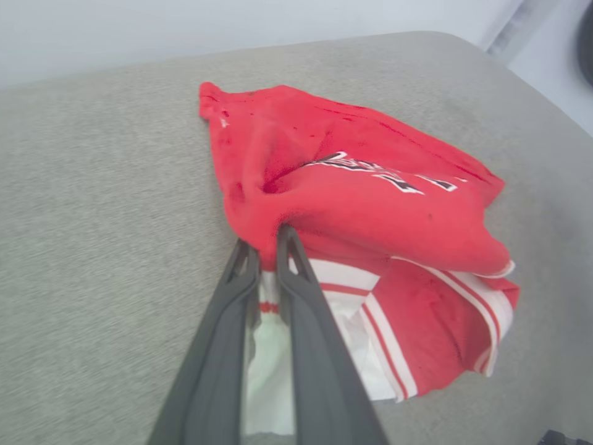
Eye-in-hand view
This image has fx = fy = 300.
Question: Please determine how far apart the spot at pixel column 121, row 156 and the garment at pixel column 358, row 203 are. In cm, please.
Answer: 22.0 cm

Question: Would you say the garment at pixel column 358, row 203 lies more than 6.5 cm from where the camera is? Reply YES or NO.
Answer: YES

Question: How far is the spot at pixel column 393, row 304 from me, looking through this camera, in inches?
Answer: 8.9 in

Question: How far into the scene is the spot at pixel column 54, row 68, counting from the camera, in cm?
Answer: 42.0 cm

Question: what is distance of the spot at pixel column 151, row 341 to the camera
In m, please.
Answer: 0.185 m

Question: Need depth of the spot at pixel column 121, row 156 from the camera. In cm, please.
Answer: 25.0 cm

